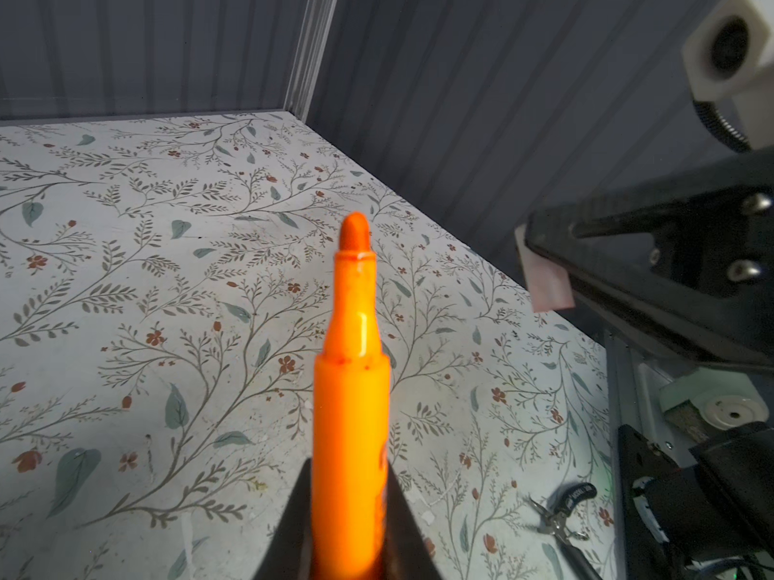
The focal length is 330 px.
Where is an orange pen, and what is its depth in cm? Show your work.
Pixel: (351, 363)
Edge pixels: (314, 395), (389, 397)
Apparent span = sqrt((389 - 314)^2 + (397 - 395)^2) = 75 px
Physical span ≈ 1.4 cm
Depth = focal length * physical span / apparent span = 330 * 1.4 / 75 = 6.2 cm
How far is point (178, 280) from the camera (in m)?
0.303
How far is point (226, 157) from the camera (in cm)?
47.1
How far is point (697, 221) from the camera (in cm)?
12.8
